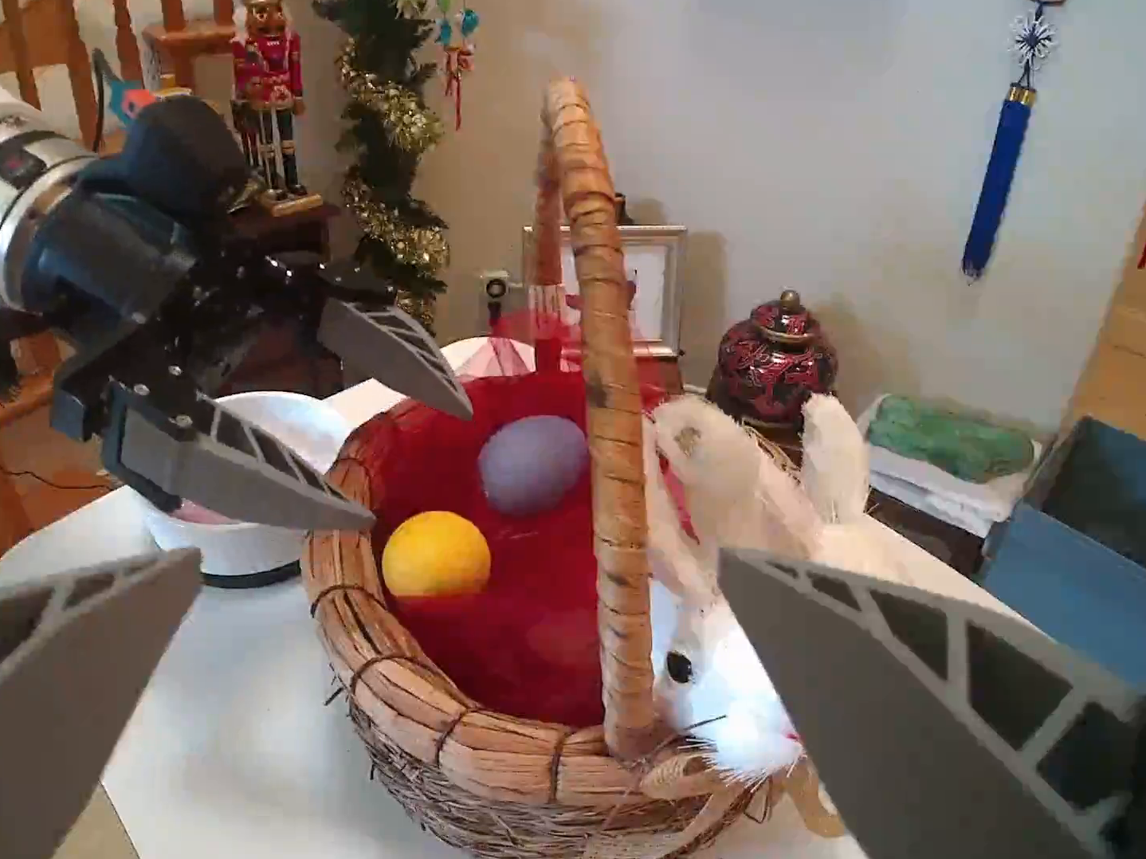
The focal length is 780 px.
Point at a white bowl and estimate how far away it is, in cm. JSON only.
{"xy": [244, 551], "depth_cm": 42.6}
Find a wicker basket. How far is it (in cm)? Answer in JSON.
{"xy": [555, 804], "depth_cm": 22.8}
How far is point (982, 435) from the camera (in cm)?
125.5
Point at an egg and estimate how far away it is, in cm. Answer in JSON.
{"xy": [435, 557], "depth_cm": 28.7}
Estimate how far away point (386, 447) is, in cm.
36.1
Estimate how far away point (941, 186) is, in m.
1.30
